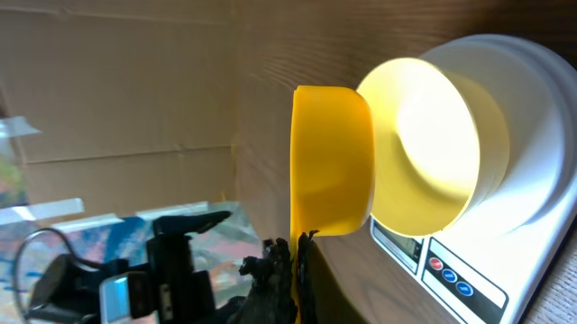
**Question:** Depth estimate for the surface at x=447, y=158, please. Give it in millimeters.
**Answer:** 210 mm

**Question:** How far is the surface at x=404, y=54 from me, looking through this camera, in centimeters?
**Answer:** 28.7 cm

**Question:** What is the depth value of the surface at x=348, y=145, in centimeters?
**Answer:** 10.8 cm

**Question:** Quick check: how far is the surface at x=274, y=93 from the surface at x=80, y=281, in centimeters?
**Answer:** 45.6 cm

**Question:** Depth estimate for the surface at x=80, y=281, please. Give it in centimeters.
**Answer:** 30.8 cm

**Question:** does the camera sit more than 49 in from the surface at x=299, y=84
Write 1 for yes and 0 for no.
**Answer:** 0

